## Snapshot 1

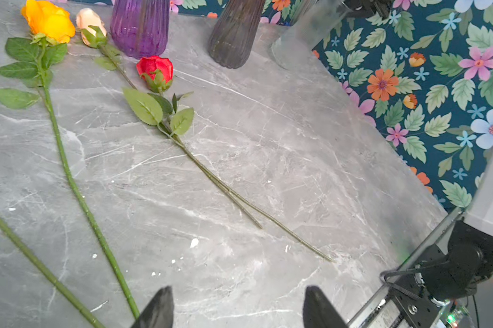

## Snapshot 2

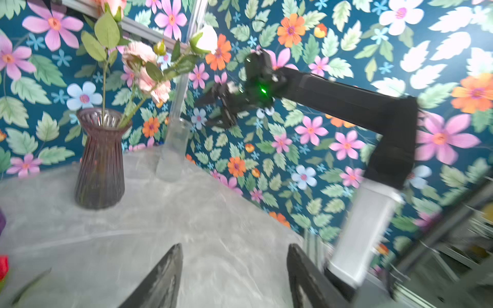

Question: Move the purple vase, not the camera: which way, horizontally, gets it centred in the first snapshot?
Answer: right

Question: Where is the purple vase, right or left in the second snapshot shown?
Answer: left

